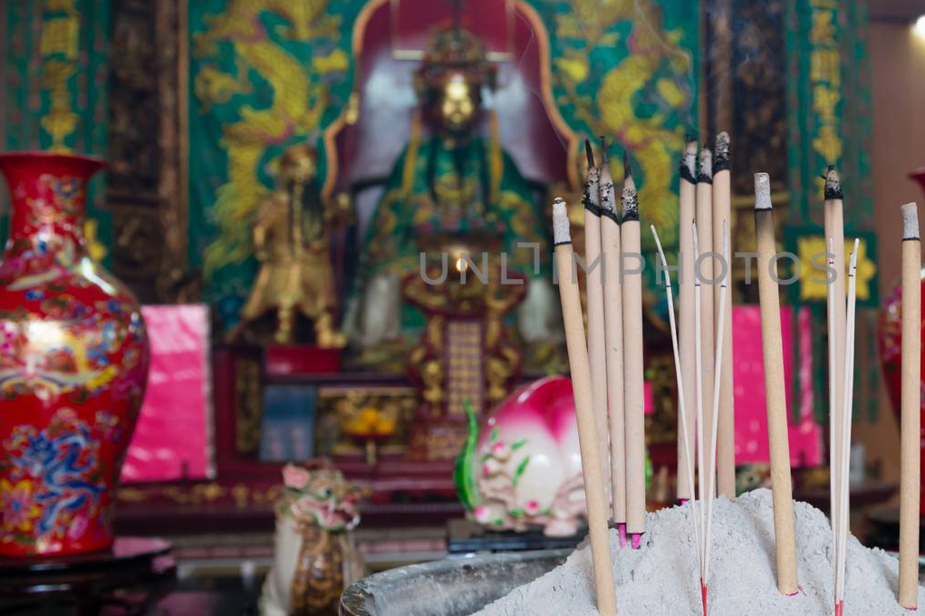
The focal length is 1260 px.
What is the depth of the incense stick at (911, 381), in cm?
73.4
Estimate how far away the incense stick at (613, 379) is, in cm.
81.0
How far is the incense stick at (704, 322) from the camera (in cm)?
84.7
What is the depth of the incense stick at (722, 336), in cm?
81.8
